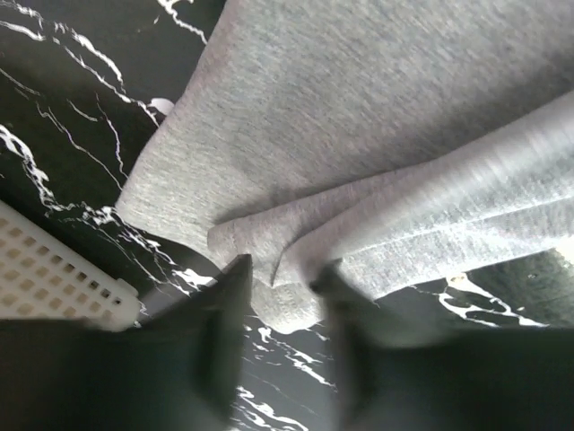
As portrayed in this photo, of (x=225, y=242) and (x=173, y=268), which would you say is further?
(x=173, y=268)

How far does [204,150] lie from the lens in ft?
0.538

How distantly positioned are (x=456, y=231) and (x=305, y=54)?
3.68 inches

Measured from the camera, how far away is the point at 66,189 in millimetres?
229

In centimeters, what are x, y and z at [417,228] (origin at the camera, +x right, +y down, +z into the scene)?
(5.1, 0.4, 13.7)

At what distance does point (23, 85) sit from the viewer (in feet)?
0.601

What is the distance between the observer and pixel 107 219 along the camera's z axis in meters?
0.238

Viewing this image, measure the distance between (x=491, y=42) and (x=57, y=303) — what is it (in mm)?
274

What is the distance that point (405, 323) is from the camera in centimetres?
7.9

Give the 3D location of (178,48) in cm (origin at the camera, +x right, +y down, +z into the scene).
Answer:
(-4.6, -7.2, 14.6)

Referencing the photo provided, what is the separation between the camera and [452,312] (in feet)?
0.653

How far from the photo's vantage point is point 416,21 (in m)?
0.114

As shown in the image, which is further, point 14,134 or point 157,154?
point 14,134

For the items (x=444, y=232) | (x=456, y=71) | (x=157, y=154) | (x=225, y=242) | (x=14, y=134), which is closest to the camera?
(x=456, y=71)

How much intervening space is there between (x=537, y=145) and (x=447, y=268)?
0.066 metres

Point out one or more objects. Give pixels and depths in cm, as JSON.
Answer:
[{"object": "grey t-shirt", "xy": [359, 135], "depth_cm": 14.6}]

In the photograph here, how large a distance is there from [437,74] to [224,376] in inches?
4.77

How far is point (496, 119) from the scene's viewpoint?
0.127 meters
